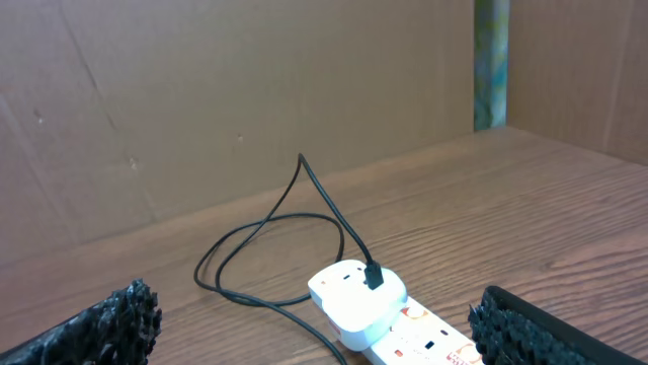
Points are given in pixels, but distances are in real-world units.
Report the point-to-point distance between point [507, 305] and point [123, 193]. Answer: 64.4 cm.
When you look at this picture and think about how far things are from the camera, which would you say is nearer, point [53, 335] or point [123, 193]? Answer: Point [53, 335].
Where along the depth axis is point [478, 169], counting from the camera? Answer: 55.8 cm.
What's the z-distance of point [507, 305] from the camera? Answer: 8.1 cm.
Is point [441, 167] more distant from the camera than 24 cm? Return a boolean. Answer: True
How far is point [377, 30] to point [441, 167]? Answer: 27.2 cm.
